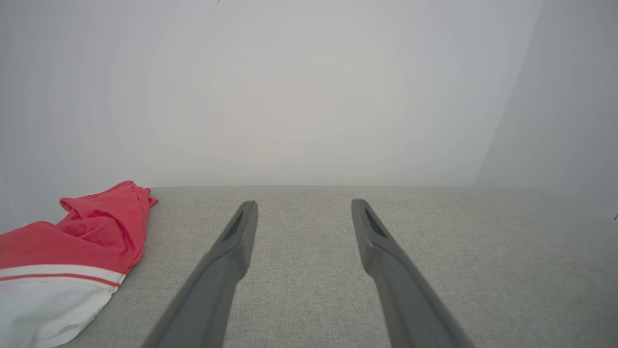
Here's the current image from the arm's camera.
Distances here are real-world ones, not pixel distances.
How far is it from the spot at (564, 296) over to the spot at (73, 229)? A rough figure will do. 52 cm
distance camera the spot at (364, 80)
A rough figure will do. 57 cm
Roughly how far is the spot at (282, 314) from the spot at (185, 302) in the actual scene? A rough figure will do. 20 cm
